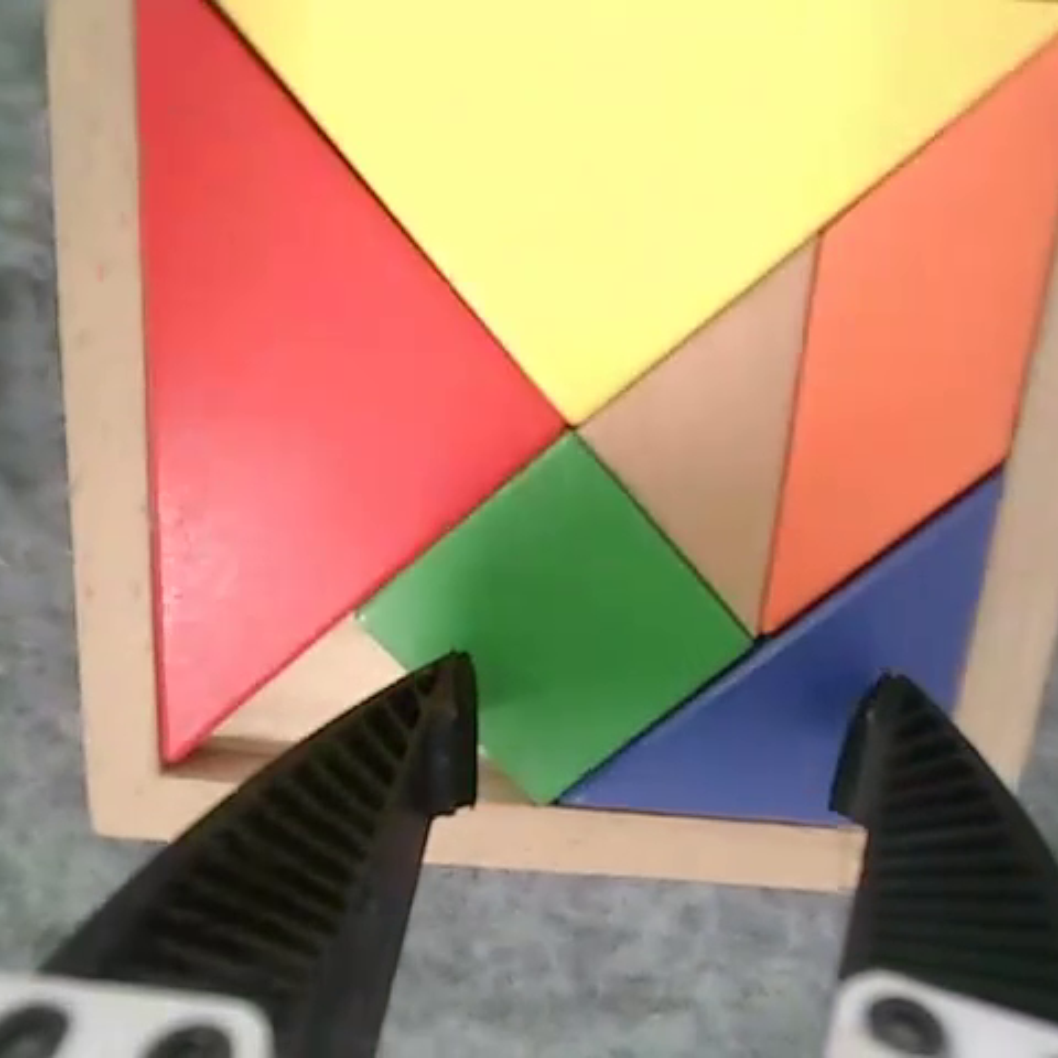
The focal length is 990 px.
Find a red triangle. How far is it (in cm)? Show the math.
Position in the image: (303, 400)
Opposite edges: (148, 380), (513, 365)
Size in pixels = √((513 - 148)² + (380 - 365)²) = 365 px
True size ≈ 4.3 cm
Distance from the camera = focal length × true size / size in pixels = 990 × 4.3 / 365 = 11.7 cm
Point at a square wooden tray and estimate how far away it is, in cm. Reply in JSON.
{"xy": [89, 441], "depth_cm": 11.9}
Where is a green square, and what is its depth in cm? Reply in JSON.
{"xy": [565, 616], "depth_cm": 12.3}
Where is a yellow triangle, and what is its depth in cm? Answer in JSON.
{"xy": [631, 155], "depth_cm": 10.9}
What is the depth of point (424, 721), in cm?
10.8
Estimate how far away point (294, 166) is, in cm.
11.0
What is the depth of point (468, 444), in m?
0.118
